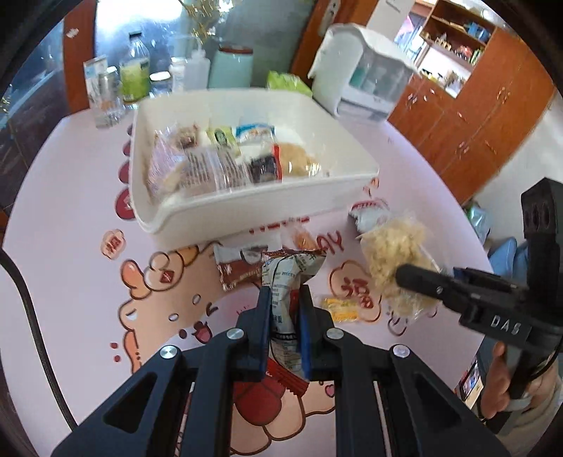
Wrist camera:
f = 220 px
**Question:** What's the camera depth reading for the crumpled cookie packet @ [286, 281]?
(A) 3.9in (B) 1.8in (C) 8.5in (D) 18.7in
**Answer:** (A)

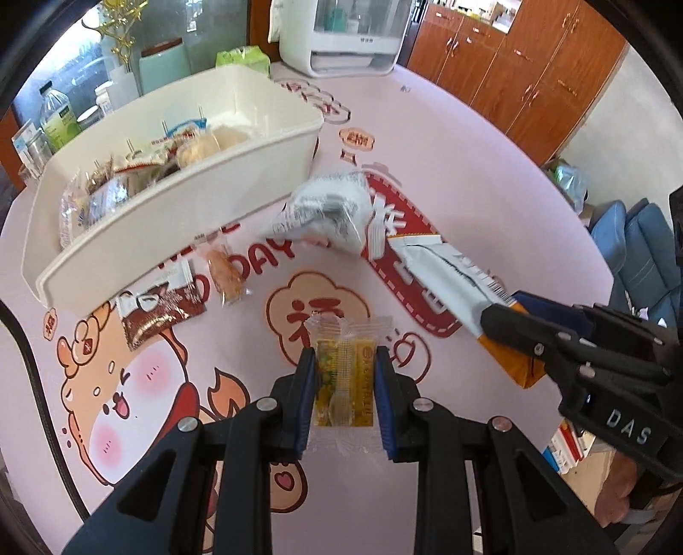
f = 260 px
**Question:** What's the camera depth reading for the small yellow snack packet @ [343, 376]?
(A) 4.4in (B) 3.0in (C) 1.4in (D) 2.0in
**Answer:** (A)

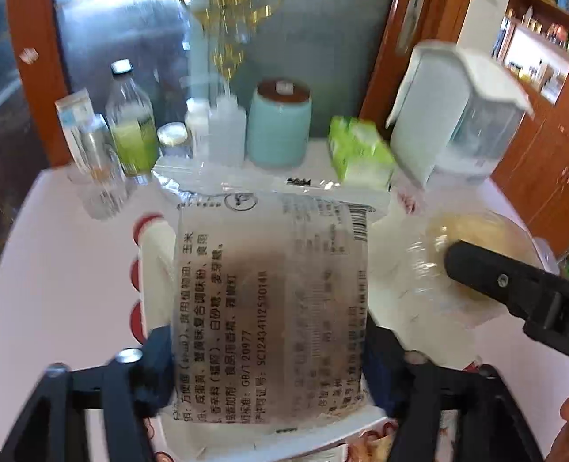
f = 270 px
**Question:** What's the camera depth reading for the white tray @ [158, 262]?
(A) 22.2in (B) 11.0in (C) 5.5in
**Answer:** (B)

